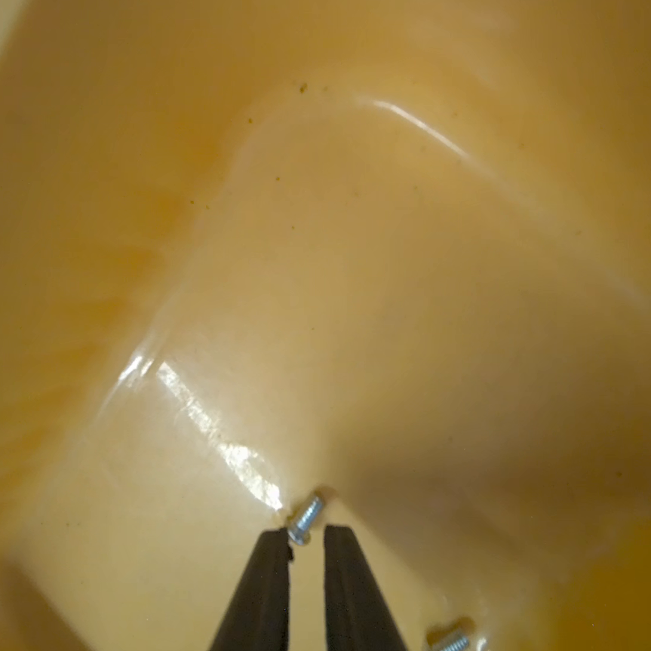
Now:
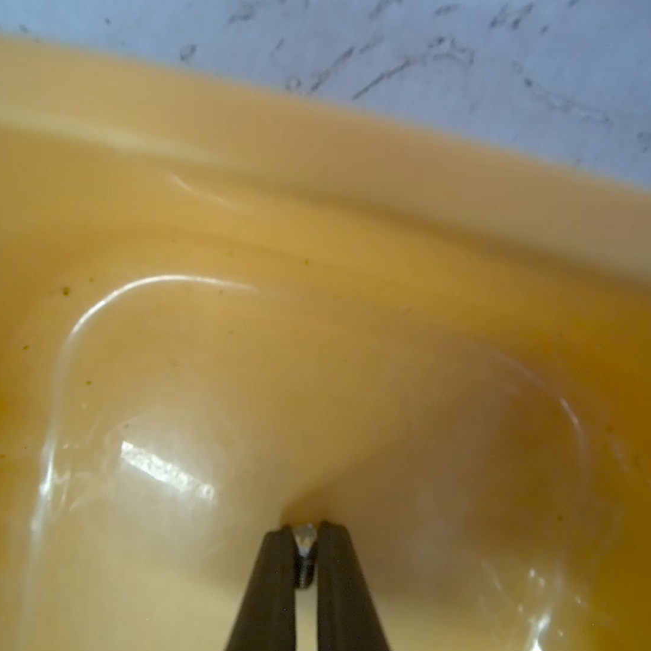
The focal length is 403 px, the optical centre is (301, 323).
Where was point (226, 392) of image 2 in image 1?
[380, 231]
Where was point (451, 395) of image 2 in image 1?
[569, 315]
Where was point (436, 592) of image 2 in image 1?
[479, 480]
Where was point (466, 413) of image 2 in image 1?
[575, 337]
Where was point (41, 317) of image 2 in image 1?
[267, 96]
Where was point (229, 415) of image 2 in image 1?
[374, 252]
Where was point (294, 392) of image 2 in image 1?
[437, 255]
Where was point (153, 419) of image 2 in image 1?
[310, 228]
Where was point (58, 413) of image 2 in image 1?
[237, 189]
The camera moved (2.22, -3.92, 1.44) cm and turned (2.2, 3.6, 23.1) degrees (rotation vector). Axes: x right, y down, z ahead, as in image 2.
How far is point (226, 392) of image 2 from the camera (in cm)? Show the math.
Match in image 1: (380, 231)
Lens distortion: small
With the camera's turn undone = (380, 231) rotated by (-2.2, -3.6, -23.1) degrees = (316, 229)
Disparity in y = 229 - 392 = -163 px
Pixels from centre = 229 - 323 = -94 px
Depth = (focal length · move down - pixels from centre · move ahead) / disparity = (403 · (-3.92) - (-94) · 1.44) / (-163) = (-1579.76 - (-135.36)) / (-163) = -1444.4 / (-163) = 8.9 cm
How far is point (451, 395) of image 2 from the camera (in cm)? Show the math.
Match in image 1: (569, 315)
Lens distortion: small
With the camera's turn undone = (569, 315) rotated by (-2.2, -3.6, -23.1) degrees = (513, 235)
Disparity in y = 235 - 395 = -160 px
Pixels from centre = 235 - 323 = -88 px
Depth = (focal length · move down - pixels from centre · move ahead) / disparity = (403 · (-3.92) - (-88) · 1.44) / (-160) = (-1579.76 - (-126.72)) / (-160) = -1453.04 / (-160) = 9.1 cm
